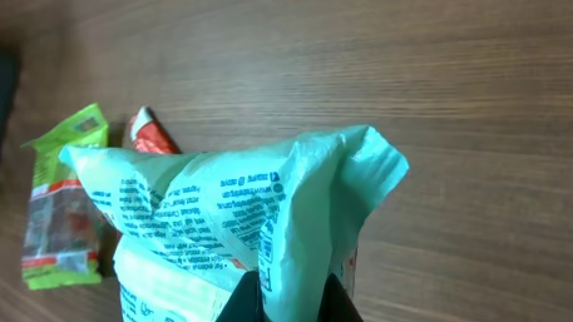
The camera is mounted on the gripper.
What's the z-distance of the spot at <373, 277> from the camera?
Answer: 26.2 cm, roughly.
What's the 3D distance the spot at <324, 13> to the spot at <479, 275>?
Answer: Straight line: 21.7 cm.
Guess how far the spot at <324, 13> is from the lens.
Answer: Roughly 31.8 cm from the viewpoint.
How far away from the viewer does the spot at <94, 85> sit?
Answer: Estimated at 47.7 cm.
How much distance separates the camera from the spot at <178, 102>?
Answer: Maybe 39.1 cm.
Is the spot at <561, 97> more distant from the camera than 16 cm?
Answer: Yes.
